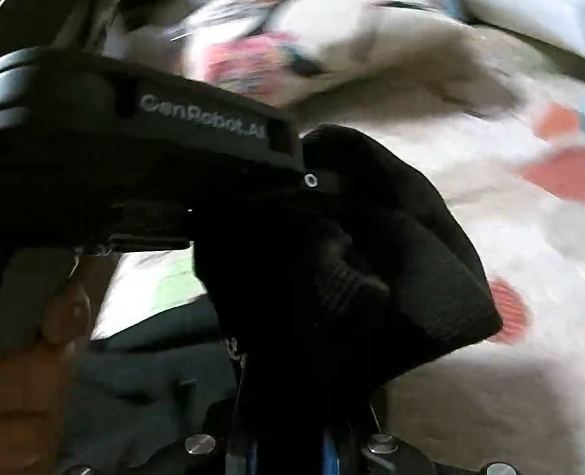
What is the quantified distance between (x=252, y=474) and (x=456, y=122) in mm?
465

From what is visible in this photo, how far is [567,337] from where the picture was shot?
8.36 inches

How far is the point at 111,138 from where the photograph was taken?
7.1 cm

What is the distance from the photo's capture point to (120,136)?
7.1cm

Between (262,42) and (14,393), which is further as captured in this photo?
(262,42)

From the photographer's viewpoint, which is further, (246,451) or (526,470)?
(526,470)

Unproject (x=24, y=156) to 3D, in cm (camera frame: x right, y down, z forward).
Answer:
(-5.3, -1.7, 6.3)

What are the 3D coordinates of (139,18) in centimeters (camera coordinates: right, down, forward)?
(-41.9, -61.8, 91.2)

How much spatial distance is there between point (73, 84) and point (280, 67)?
426 millimetres

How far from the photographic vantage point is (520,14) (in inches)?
16.92

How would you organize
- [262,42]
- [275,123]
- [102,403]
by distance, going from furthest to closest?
[262,42] > [102,403] > [275,123]

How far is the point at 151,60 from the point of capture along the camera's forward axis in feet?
2.691

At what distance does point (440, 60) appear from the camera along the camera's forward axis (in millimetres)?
512

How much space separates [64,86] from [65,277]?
0.063 metres

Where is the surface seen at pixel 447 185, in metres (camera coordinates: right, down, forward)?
(0.153, -0.053, 0.365)

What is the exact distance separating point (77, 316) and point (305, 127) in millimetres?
444

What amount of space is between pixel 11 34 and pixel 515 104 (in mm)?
517

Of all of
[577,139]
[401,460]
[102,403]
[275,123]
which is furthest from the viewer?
[577,139]

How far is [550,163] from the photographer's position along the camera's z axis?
33.3 centimetres

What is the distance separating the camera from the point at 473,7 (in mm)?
502

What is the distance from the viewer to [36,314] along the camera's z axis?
0.094m

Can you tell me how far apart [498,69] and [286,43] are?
30.8cm

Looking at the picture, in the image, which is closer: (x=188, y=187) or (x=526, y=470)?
(x=188, y=187)
